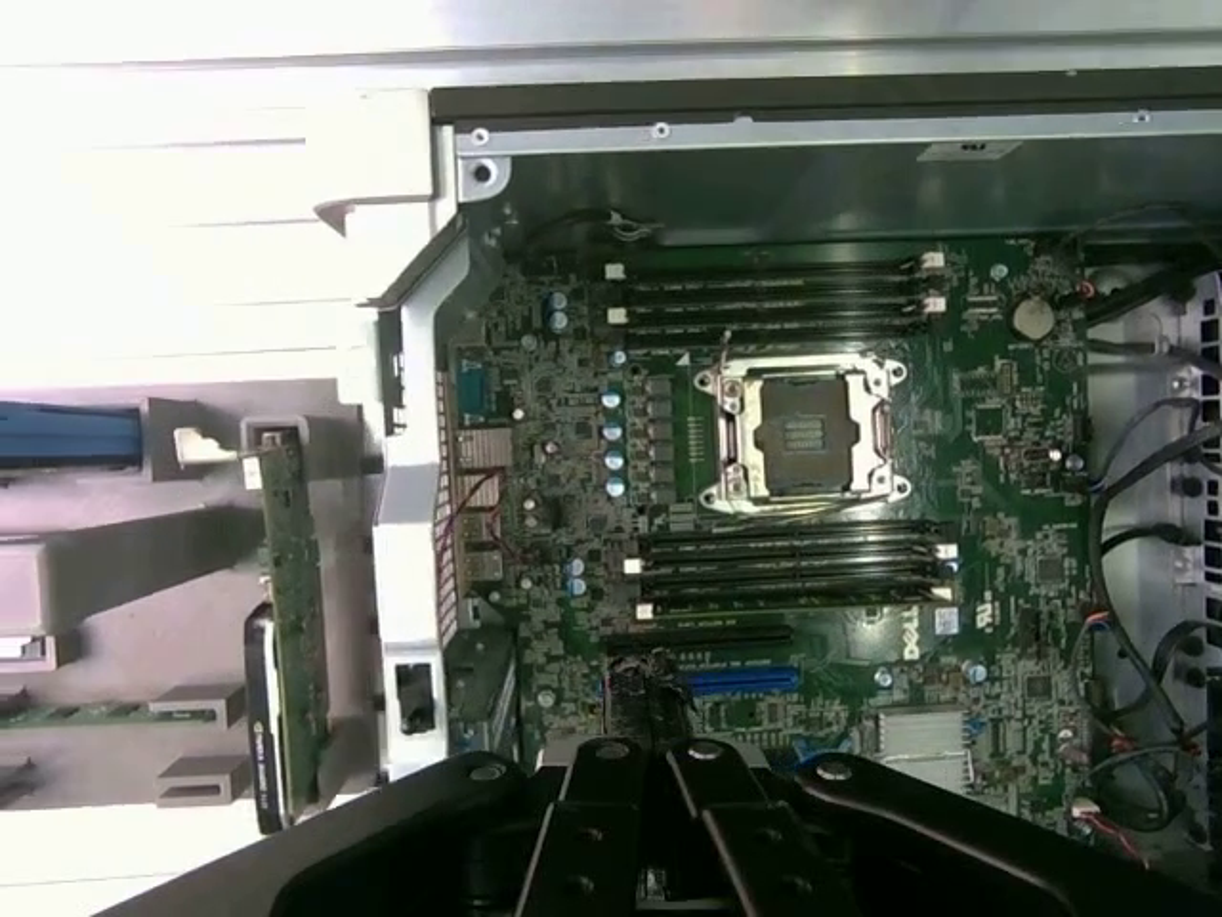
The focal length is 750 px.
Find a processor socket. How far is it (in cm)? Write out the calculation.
Position in the image: (804, 421)
Edges: (718, 437), (890, 431)
Size in the image = sqrt((890 - 718)^2 + (437 - 431)^2) = 172 px
Actual size: about 8.3 cm
Depth = focal length * actual size / size in the image = 750 * 8.3 / 172 = 36.2 cm
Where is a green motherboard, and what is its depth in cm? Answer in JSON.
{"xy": [871, 593], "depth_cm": 35.7}
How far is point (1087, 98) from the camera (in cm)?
20.9
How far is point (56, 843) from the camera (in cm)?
37.4
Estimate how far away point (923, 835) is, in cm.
8.9
